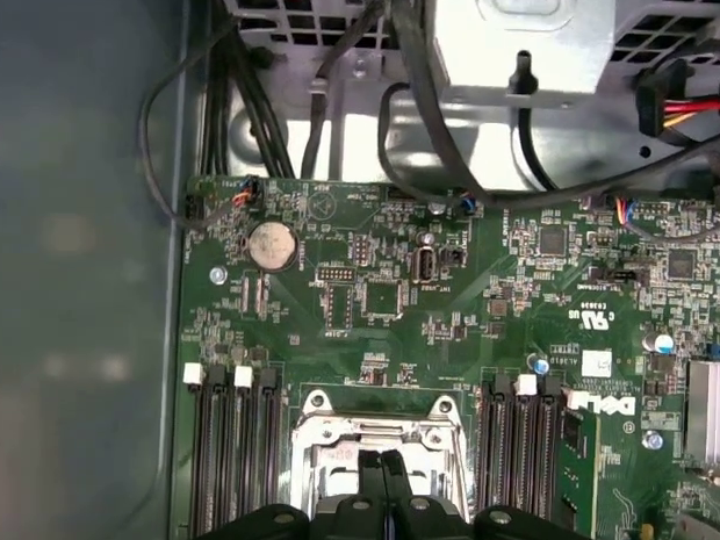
The 3D distance between the surface at <1, 159> and the cover at <331, 426> comes to 147 millimetres.
In the comparison between the surface at <14, 216> and the cover at <331, 426>, the closer to the camera is the surface at <14, 216>.
The distance separating the surface at <263, 516> and the surface at <699, 16> is roughly 226 millimetres.
From the camera's viewpoint, the farther of the surface at <662, 332> and the surface at <1, 159> is the surface at <662, 332>.
The extra depth of the surface at <699, 16> over the surface at <263, 516> is 75 millimetres.
The surface at <343, 315> sits 201 millimetres from the camera.
